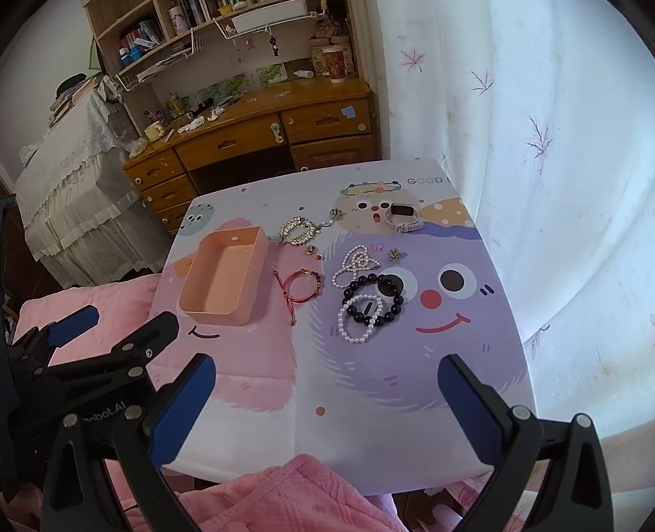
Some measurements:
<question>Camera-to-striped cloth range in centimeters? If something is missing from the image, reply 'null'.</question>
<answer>null</answer>
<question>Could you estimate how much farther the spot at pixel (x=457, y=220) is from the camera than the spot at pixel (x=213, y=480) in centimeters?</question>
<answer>Roughly 20 cm.</answer>
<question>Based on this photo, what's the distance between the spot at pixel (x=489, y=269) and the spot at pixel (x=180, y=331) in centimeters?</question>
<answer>Roughly 55 cm.</answer>
